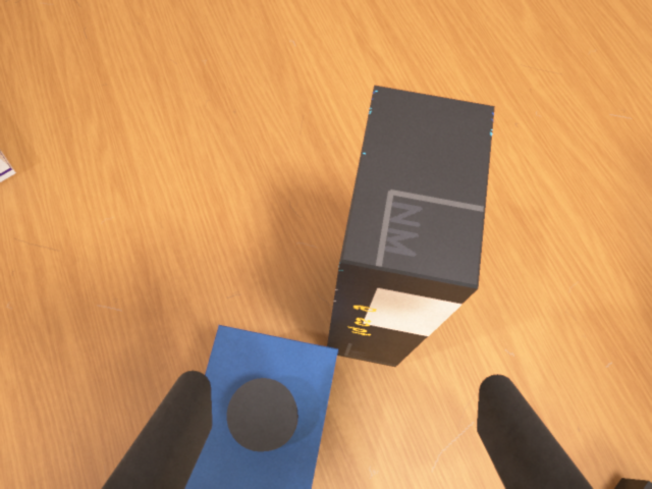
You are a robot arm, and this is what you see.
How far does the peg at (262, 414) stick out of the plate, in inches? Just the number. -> 0.7
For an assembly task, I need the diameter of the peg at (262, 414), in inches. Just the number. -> 1.0
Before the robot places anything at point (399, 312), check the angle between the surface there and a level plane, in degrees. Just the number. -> 90
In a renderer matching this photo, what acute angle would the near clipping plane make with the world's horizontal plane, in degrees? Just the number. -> 21
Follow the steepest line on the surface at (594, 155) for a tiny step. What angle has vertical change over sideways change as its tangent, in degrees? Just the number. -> 0
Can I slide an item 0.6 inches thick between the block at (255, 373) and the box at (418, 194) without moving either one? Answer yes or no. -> No
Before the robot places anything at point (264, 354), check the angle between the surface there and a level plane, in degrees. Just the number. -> 0
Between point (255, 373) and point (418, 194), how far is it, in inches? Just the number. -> 4.2
